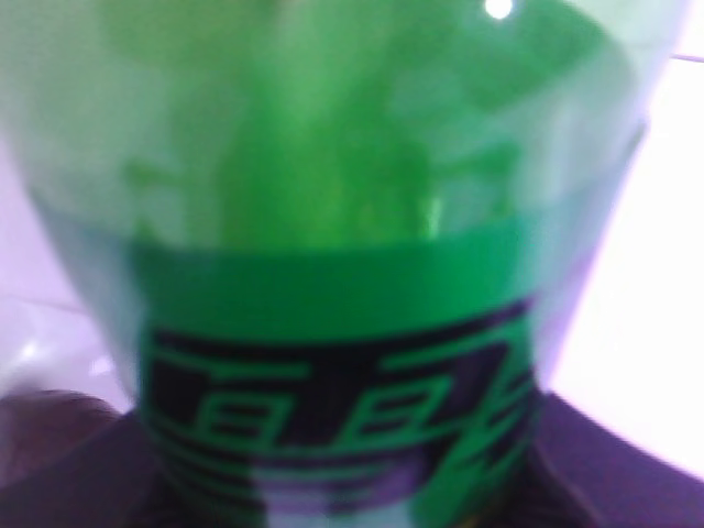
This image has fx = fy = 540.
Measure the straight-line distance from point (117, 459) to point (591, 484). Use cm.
They're about 5.7 cm apart.
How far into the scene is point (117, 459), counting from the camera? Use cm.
Its depth is about 6.9 cm.
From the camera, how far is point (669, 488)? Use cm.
Depth: 6.0 cm.
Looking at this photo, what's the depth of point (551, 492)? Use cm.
6.0 cm from the camera.
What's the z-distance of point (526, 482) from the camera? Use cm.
The depth is 6.5 cm.
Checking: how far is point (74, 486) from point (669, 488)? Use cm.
Estimated: 6.7 cm.
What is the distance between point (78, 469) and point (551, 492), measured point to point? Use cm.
~5.6 cm
